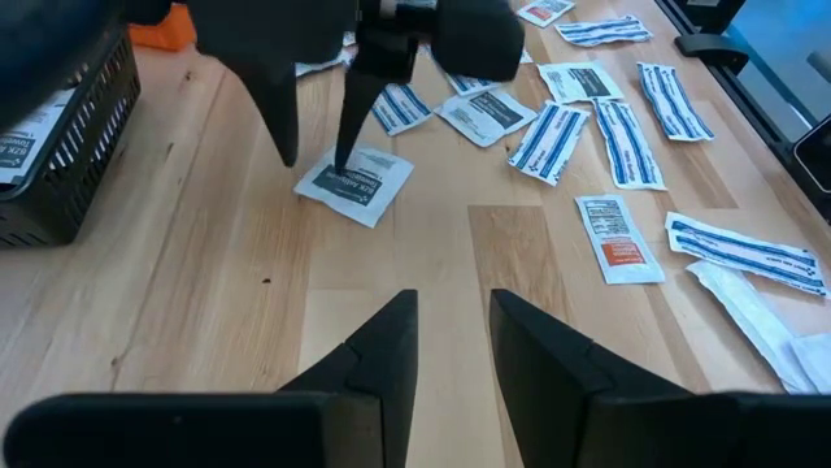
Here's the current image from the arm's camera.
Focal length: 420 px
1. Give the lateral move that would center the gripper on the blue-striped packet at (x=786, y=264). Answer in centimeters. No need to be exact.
Roughly 20 centimeters to the right.
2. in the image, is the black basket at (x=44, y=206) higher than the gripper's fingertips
Yes.
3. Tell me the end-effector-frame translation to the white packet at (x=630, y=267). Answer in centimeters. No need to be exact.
It's 11 centimeters to the right, 4 centimeters down and 12 centimeters forward.
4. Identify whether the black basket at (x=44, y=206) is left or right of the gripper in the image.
I'm going with left.
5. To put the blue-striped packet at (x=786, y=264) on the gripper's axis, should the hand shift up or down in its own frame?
Move down.
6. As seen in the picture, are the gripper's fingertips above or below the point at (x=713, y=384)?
In the picture, the gripper's fingertips are above the point at (x=713, y=384).
